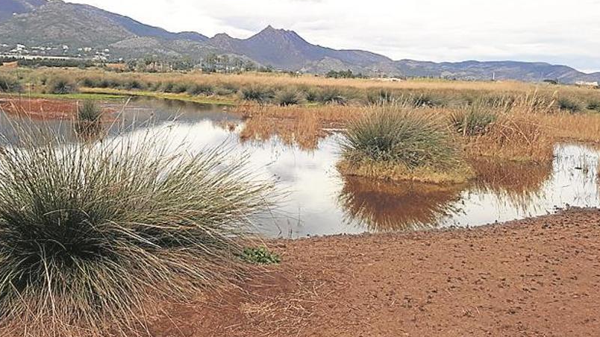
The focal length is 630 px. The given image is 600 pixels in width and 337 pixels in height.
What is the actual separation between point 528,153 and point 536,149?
9.1 inches

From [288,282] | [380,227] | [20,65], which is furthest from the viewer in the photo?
[20,65]

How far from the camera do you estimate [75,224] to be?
15.1ft

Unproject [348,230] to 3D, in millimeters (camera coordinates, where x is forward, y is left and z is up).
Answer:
(9131, -709, -903)

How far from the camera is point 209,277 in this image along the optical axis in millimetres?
4904

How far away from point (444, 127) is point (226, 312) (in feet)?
37.3

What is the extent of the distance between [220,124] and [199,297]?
19.4 metres

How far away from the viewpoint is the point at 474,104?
1790 cm

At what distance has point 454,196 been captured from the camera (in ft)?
40.2

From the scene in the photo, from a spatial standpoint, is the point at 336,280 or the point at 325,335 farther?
the point at 336,280

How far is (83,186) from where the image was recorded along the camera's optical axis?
4.73m

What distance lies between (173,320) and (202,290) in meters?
0.48

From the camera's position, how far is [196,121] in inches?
968

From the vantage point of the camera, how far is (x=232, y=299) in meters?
4.72

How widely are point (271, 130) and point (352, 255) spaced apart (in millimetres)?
15326

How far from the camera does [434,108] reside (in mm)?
19115

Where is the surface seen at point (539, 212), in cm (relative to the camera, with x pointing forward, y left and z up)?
(1088, -414, -76)

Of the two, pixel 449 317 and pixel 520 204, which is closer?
pixel 449 317

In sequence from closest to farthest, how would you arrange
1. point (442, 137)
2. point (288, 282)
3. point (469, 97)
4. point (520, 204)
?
point (288, 282)
point (520, 204)
point (442, 137)
point (469, 97)

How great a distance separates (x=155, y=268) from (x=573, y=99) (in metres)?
33.1

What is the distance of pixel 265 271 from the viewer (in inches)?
211

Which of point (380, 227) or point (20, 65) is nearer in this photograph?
point (380, 227)

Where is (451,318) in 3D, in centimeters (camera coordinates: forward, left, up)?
(455, -110, -109)
